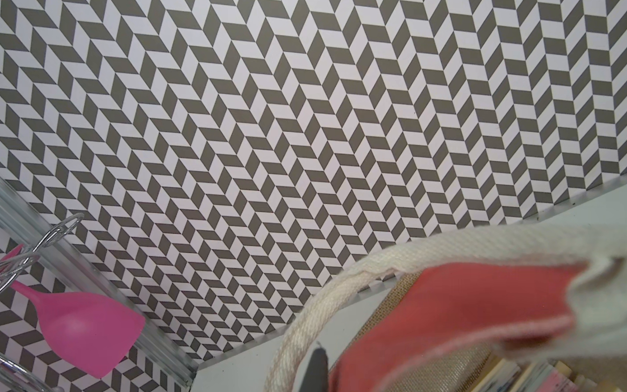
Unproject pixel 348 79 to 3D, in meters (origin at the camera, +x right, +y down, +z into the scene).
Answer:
(0.045, -0.136, 0.372)

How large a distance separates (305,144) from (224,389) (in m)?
0.400

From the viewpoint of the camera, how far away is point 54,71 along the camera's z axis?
0.353 meters

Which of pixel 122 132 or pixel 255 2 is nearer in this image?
pixel 255 2

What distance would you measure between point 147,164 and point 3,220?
21.2 cm

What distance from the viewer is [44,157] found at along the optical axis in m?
0.399

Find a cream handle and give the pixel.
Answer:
(291, 334)

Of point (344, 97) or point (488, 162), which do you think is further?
point (488, 162)

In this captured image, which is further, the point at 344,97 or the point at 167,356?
the point at 167,356

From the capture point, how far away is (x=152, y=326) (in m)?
0.529

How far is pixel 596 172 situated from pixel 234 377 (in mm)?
638

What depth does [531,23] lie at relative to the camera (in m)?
0.351

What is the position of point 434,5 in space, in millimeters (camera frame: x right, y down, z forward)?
(140, -205, 340)

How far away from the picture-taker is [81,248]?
462 mm

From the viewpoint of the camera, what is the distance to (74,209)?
1.423 feet

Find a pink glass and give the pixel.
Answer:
(82, 325)

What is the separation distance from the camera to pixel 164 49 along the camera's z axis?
0.348 meters

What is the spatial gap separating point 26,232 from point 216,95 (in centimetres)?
33.7

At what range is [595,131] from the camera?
1.354 ft
